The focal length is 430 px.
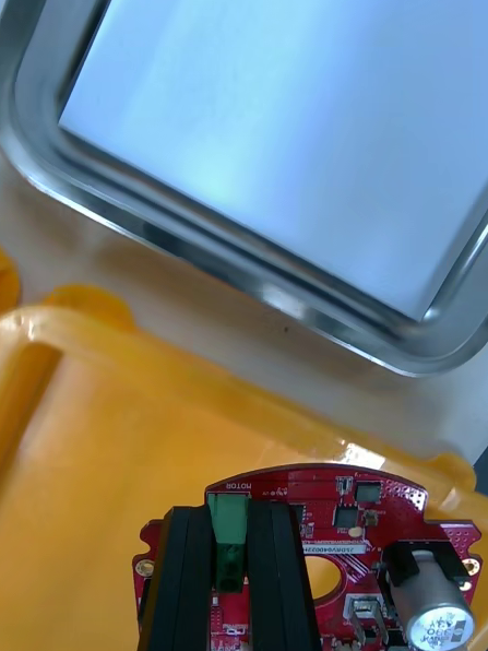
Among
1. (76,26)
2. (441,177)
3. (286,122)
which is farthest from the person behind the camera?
(441,177)

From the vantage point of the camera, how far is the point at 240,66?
19.3 centimetres

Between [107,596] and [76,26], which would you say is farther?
[107,596]

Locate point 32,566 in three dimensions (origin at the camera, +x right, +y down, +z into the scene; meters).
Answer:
(-0.129, 0.147, 0.259)

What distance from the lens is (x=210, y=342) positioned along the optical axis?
234 millimetres

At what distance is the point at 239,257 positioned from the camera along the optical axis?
8.48 inches

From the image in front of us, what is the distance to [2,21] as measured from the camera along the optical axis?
0.15 metres

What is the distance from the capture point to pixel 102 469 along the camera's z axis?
0.807 feet

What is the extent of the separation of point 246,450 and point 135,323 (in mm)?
100

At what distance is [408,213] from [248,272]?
0.307 feet

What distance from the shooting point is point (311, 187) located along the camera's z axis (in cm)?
21.5

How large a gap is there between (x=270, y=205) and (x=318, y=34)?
0.263ft

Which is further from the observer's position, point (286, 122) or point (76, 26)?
point (286, 122)

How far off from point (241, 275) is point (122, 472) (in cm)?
13.6

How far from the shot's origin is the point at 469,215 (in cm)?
23.3

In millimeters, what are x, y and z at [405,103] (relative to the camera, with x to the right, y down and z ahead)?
(80, -110, 210)

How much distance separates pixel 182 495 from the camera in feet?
0.85

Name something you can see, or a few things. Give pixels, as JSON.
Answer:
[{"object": "circuit board", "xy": [348, 504]}]
